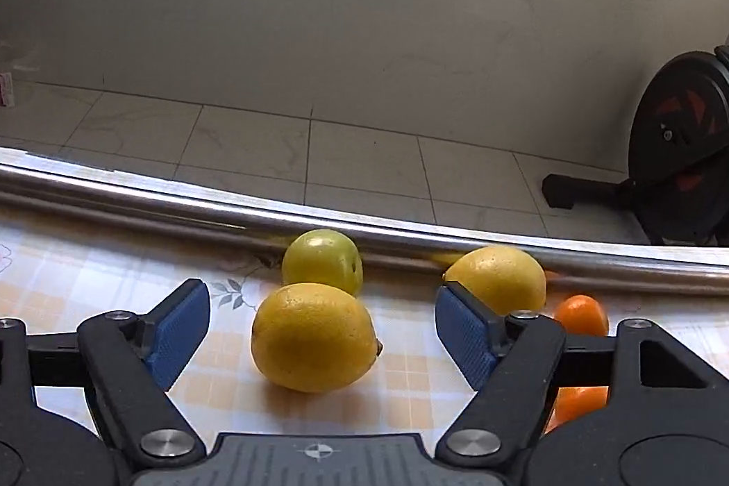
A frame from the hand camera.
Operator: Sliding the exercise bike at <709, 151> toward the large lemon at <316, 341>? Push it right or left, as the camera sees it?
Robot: left
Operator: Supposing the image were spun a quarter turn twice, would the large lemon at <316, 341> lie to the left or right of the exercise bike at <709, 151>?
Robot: right
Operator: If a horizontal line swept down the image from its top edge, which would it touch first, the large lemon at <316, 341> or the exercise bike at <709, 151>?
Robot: the exercise bike
